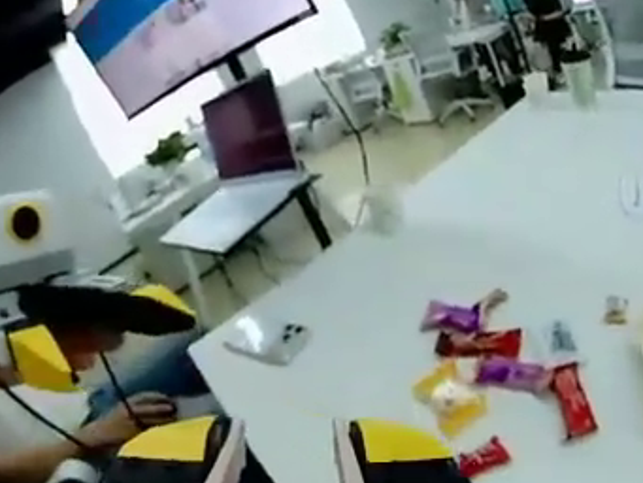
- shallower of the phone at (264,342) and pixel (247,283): phone at (264,342)
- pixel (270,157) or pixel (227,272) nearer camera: pixel (270,157)
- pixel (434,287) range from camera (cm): 53.0
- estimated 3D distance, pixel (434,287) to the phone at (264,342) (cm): 25.1
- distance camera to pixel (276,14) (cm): 64.0
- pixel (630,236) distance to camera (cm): 41.6
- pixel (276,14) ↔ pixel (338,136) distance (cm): 429.0
